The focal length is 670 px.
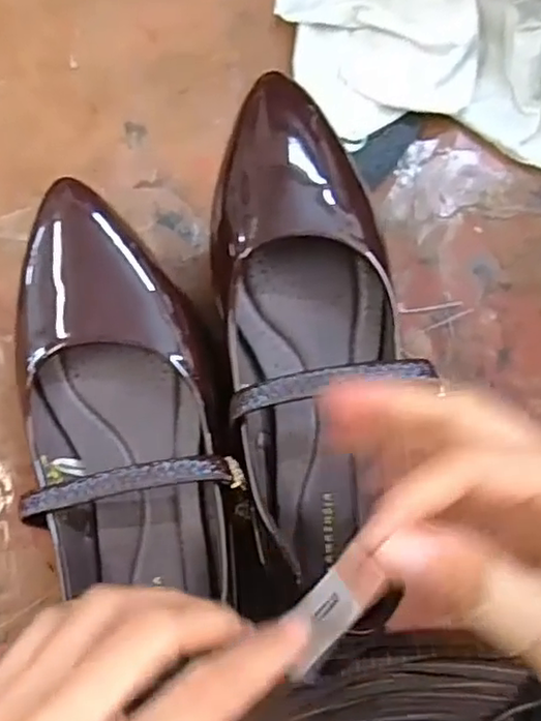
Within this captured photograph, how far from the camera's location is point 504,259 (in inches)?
16.79

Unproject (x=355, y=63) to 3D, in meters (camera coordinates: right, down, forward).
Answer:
(0.050, -0.176, 0.417)

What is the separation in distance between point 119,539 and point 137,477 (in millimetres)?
50

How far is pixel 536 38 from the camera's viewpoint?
41.5 centimetres

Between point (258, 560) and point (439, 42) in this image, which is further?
point (439, 42)

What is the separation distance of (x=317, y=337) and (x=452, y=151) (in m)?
0.180

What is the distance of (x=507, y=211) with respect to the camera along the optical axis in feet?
1.419

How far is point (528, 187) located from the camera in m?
0.435

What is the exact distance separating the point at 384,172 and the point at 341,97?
5.1 centimetres

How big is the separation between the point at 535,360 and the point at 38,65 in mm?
352

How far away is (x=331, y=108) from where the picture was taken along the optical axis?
417mm

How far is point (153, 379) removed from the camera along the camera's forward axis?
1.083 feet

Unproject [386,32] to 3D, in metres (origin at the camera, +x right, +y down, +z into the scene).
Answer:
(0.068, -0.194, 0.417)

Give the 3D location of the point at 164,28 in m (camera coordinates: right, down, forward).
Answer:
(-0.066, -0.203, 0.424)

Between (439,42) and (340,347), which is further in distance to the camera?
(439,42)

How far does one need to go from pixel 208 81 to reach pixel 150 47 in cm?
4.2

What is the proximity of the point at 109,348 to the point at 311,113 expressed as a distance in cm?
14.7

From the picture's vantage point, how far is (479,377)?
41.3cm

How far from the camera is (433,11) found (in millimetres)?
413

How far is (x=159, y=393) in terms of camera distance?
33.0cm

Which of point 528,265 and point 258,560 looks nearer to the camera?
point 258,560
